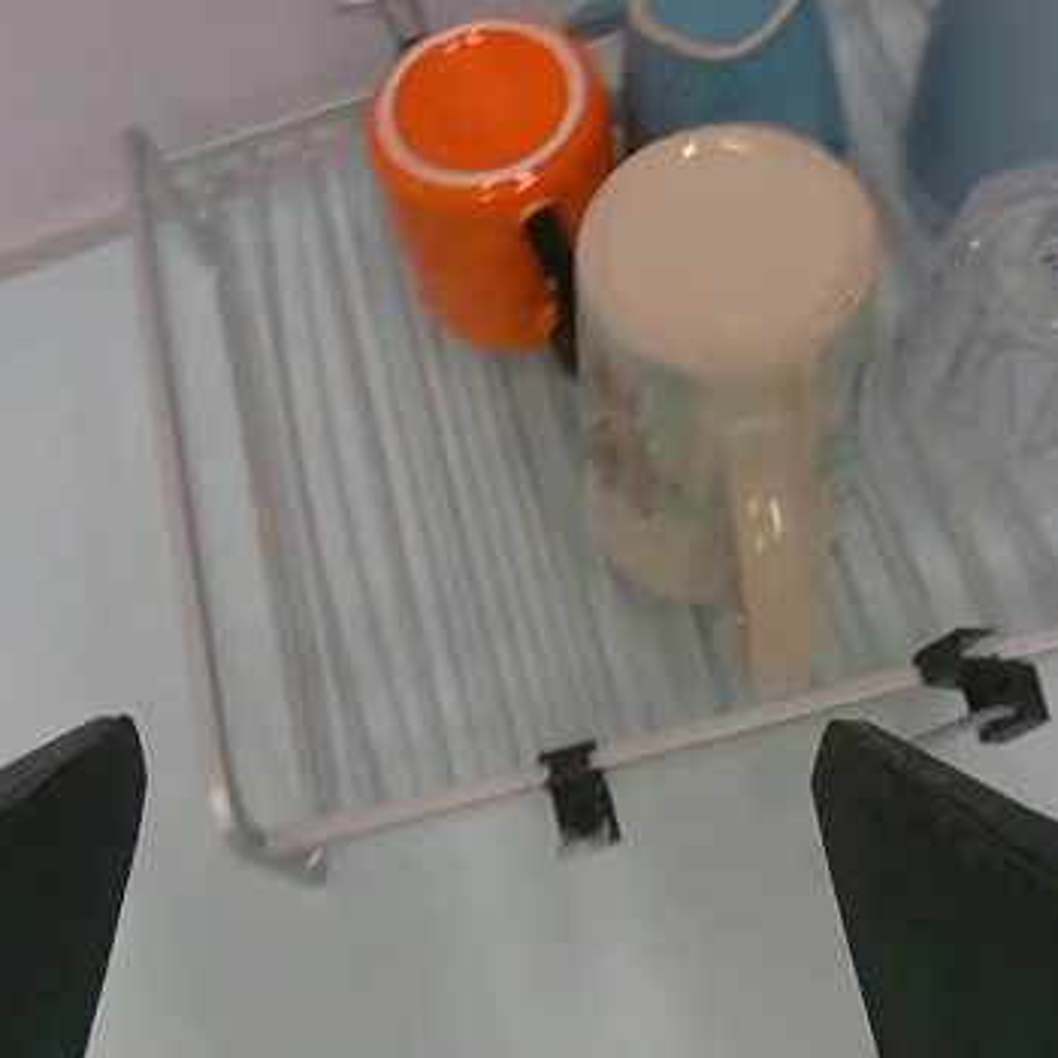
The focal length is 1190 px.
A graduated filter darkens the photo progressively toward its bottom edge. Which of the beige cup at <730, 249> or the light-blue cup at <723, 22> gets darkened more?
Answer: the beige cup
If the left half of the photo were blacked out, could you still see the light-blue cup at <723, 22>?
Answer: yes
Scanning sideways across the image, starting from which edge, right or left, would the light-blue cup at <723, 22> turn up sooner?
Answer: right
